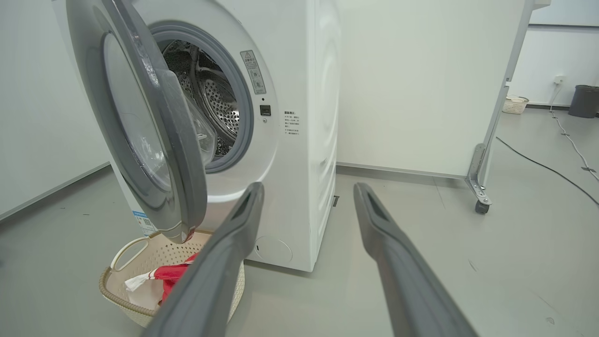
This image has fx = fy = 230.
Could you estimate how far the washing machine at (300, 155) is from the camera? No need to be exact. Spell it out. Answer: Eighteen inches.
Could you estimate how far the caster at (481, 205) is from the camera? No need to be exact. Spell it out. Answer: Thirty-three inches.
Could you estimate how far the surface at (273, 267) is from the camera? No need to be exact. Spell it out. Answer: Twenty-six inches.
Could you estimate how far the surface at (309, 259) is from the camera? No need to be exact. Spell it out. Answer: Twenty-three inches.
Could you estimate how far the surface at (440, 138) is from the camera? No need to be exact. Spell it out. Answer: Thirty-six inches.
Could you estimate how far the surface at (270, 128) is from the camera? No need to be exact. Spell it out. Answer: Eighteen inches.
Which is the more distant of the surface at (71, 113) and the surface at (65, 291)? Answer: The surface at (71, 113).
